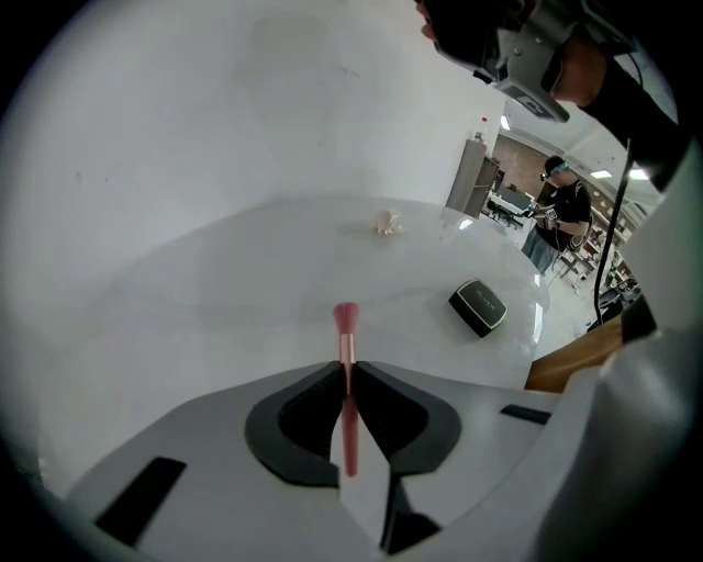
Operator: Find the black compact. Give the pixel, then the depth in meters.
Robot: (x=478, y=306), 0.167 metres
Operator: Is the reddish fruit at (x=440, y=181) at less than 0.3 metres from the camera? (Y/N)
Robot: Not found.
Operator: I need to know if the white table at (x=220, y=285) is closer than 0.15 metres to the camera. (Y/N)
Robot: N.
